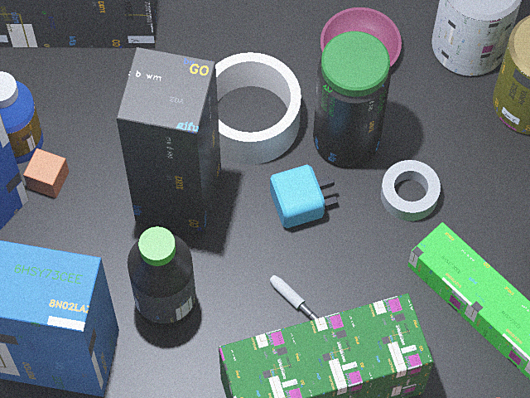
[request] camera to the spot at pixel <234, 201> distance pls
[reply] 1.39 m
[request] I'd like to know the distance between the jar at <351, 98> and the cube at <46, 172>.
[reply] 0.30 m
[request] Length of the straight line joining the spot at pixel <215, 83> and the spot at pixel <447, 184>?
[reply] 0.28 m
[request] What's the range from the camera to the jar at <351, 98>?
[reply] 1.29 m
